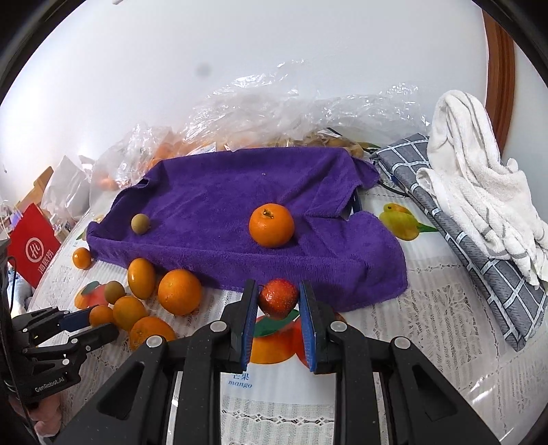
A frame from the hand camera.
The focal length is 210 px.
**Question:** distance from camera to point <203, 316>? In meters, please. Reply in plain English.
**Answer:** The z-distance from the camera to point <203, 316> is 0.160 meters.

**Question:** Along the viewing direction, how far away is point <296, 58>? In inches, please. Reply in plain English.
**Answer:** The distance between the lens and point <296, 58> is 11.0 inches.

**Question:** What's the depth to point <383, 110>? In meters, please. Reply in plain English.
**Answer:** The depth of point <383, 110> is 0.226 meters.

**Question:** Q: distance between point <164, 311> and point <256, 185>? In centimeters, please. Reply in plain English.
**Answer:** Point <256, 185> lies at a distance from point <164, 311> of about 19.7 centimeters.

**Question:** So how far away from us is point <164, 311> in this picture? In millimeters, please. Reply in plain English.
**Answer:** The distance between the lens and point <164, 311> is 165 millimeters.

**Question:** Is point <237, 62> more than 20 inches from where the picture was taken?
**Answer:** No

